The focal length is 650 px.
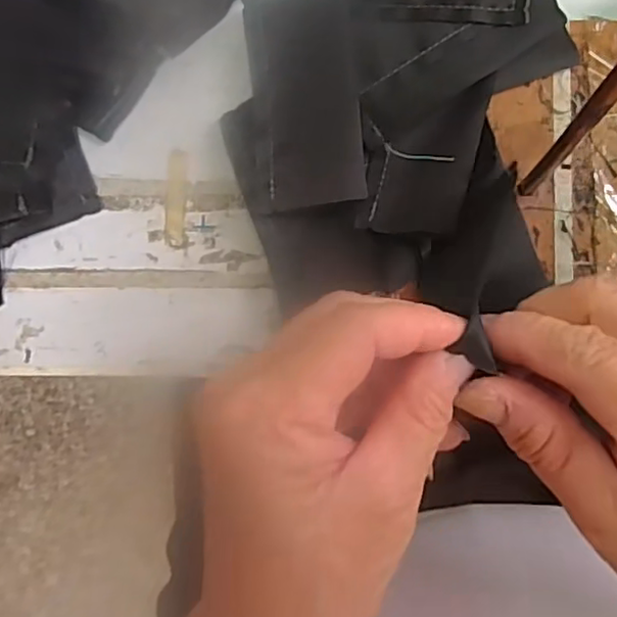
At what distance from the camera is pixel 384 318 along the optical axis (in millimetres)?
182

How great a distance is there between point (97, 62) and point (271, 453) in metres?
0.240

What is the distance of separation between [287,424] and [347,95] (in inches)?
7.36

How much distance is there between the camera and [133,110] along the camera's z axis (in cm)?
34.7

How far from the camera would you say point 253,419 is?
171 millimetres

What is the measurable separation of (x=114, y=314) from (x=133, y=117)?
0.101m

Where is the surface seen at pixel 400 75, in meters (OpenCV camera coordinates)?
(0.045, -0.114, 0.297)

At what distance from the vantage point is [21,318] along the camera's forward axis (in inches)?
14.42

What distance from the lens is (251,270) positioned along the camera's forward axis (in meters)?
0.345

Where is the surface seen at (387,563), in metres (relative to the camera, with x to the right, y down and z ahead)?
(0.023, 0.063, 0.183)

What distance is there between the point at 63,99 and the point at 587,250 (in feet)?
0.875

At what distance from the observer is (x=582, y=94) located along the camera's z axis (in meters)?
0.296

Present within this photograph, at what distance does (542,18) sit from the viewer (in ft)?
0.942

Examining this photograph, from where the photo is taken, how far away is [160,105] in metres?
0.345

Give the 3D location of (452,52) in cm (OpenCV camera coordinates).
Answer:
(6.9, -12.5, 29.1)

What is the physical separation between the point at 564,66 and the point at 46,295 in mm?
288

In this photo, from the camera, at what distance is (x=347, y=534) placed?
0.583ft
